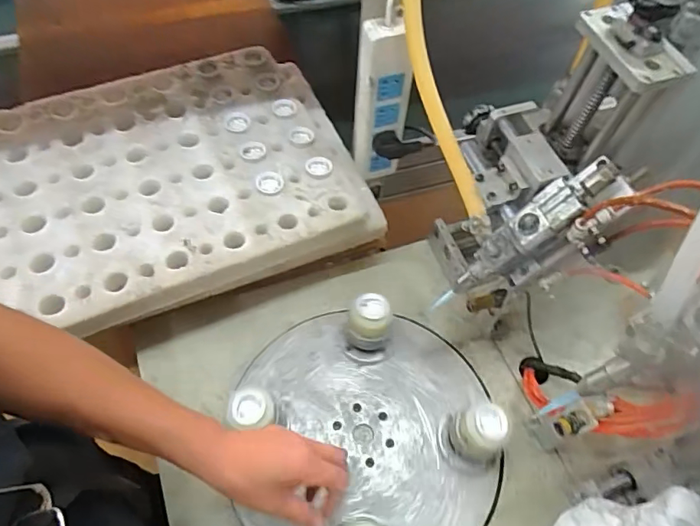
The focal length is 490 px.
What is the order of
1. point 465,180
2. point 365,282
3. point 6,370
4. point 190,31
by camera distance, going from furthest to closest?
point 190,31 → point 365,282 → point 465,180 → point 6,370

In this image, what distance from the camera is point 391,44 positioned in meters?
0.55

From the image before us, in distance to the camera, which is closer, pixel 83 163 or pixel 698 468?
pixel 698 468

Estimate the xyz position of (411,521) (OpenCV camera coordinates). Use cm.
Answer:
(7.3, 30.3, 55.3)

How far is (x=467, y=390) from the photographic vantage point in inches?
25.50

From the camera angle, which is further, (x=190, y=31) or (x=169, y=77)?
(x=190, y=31)

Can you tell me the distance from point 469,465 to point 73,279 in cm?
52.3

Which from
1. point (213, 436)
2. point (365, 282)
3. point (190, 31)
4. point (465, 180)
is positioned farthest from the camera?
point (190, 31)

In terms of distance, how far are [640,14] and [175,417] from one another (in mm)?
541

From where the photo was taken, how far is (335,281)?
72.1 cm

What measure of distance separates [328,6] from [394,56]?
52.9 centimetres

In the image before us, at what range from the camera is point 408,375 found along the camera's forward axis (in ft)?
2.14

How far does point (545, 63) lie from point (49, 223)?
969 mm

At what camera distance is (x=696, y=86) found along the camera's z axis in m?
0.55

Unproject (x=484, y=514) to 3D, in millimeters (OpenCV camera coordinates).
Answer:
(161, 301, 564)

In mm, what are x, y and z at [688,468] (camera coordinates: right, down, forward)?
(382, 233, 537)

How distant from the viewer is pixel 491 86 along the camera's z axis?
1.07m

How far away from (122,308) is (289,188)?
25.1 centimetres

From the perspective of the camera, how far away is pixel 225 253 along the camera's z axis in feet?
1.91

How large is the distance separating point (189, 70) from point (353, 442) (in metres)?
0.59

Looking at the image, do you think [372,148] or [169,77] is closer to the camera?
[372,148]

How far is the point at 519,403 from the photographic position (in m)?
0.64

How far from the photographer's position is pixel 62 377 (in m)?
0.34
